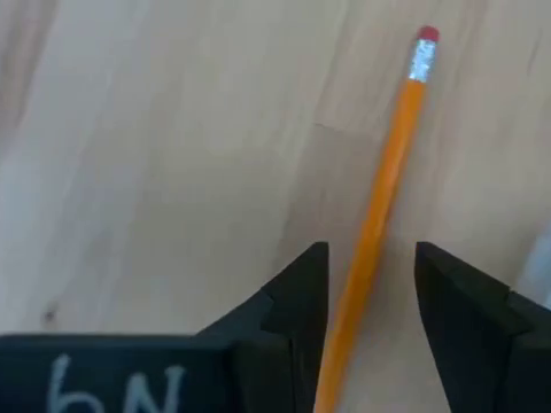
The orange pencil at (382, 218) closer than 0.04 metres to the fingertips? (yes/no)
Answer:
Yes
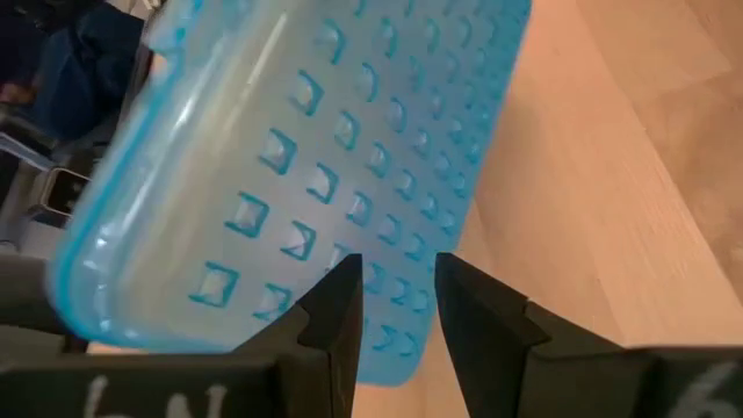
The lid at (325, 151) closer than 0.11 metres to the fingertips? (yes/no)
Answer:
Yes
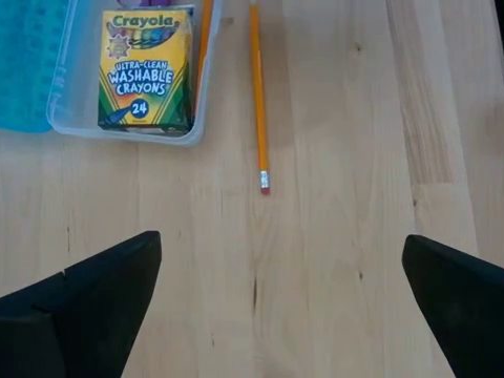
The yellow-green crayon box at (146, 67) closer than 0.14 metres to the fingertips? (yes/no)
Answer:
No
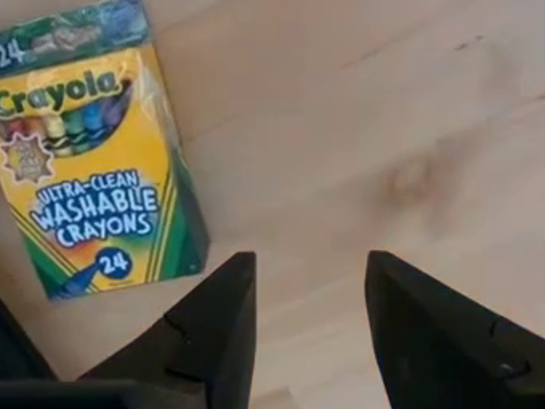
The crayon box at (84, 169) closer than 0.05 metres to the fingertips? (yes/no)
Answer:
No
